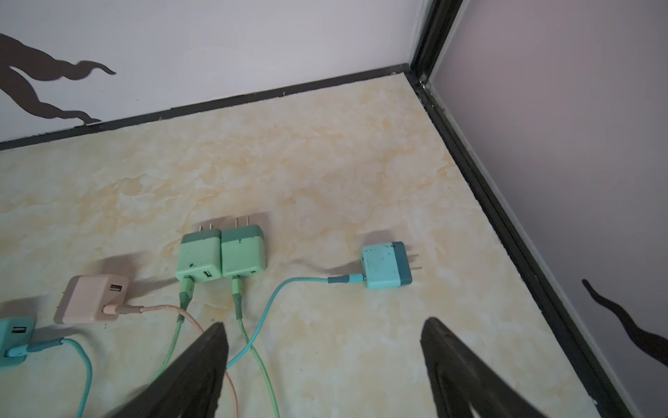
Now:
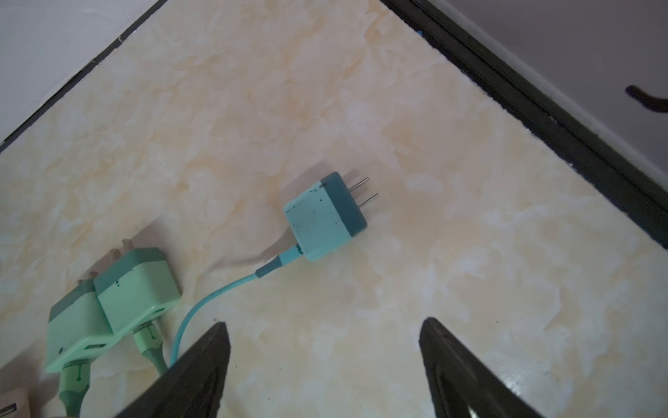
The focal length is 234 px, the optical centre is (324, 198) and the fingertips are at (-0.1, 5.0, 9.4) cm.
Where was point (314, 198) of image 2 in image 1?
[385, 250]
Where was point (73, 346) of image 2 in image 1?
[200, 266]
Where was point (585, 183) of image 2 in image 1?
[546, 324]
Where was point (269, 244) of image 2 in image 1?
[337, 265]
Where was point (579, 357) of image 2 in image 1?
out of view
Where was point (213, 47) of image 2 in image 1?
[341, 129]
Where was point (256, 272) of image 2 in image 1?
[328, 278]
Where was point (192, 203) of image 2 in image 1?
[294, 214]
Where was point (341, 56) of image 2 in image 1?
[419, 175]
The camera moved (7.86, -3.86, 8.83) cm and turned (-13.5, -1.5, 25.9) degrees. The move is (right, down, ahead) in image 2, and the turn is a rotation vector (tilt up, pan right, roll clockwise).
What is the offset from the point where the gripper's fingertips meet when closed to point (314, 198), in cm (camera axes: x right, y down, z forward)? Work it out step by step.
Same point in image 1: (385, 250)
Lens distortion: small
Without the rotation = (385, 250) rotated by (13.5, 1.5, -25.9) degrees = (395, 163)
Parallax in x = 395 - 314 = 81 px
Pixels from centre = 395 - 324 = 71 px
Depth = (focal length · move right - pixels from centre · move ahead) / parallax = (234 · 7.86 - 71 · 8.83) / 81 = (1839.24 - 626.93) / 81 = 1212.31 / 81 = 15.0 cm
Right of the camera = (x - centre x) · depth / focal length = (314 - 324) · 15.0 / 234 = -0.6 cm
Down from the camera = (y - centre y) · depth / focal length = (198 - 198) · 15.0 / 234 = 0.0 cm
From the fingertips = (right, down, depth) - fingertips = (-0.6, 0.0, 15.0) - (-0.1, 5.0, 9.4) = (-0.5, -5.0, 5.6) cm
Between the fingers? no
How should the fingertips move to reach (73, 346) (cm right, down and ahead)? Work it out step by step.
Same point in image 1: (200, 266)
Lens distortion: small
Without the rotation = (200, 266) rotated by (13.5, 1.5, -25.9) degrees = (242, 252)
Parallax in x = 242 - 73 = 169 px
Pixels from centre = 242 - 324 = -82 px
Depth = (focal length · move right - pixels from centre · move ahead) / parallax = (234 · 7.86 - (-82) · 8.83) / 169 = (1839.24 - (-724.06)) / 169 = 2563.3 / 169 = 15.2 cm
Right of the camera ≈ -16.3 cm
Down from the camera ≈ 9.1 cm
From the fingertips = (right, down, depth) - fingertips = (-16.3, 9.1, 15.2) - (-0.1, 5.0, 9.4) = (-16.2, 4.1, 5.8) cm
Between the fingers? no
